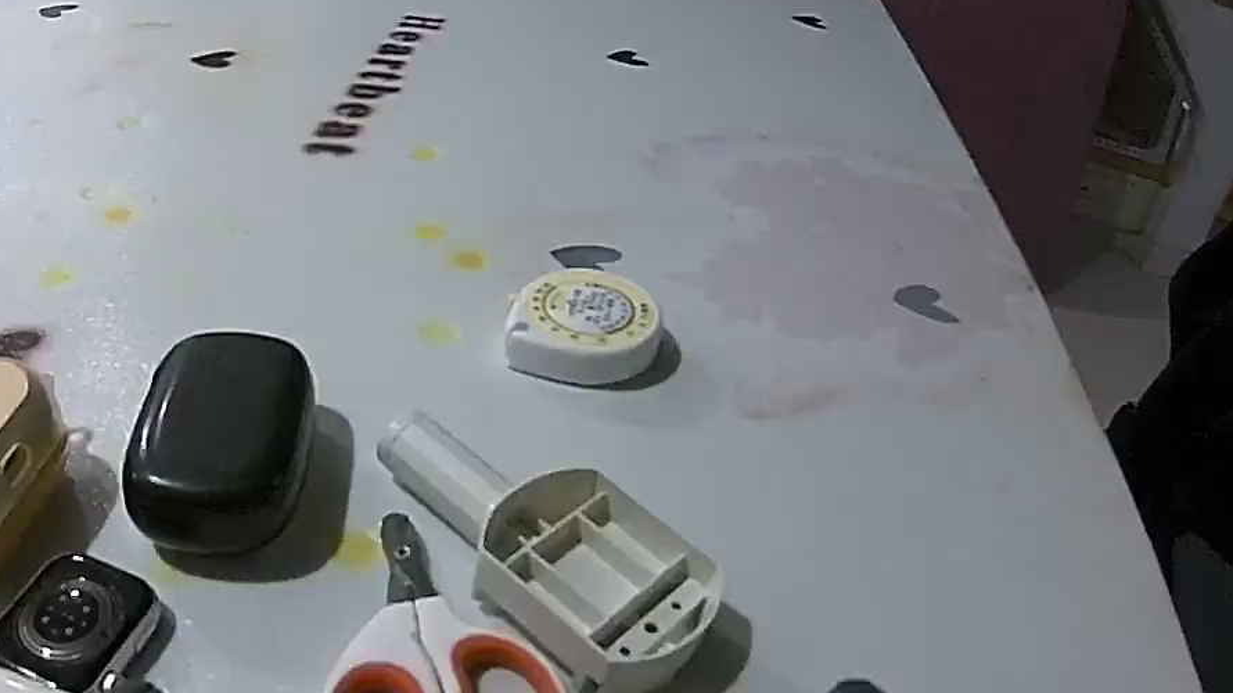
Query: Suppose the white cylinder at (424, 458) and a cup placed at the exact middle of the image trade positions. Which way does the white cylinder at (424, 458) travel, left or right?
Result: right
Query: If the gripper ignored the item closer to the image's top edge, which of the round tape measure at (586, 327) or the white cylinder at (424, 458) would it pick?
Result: the white cylinder
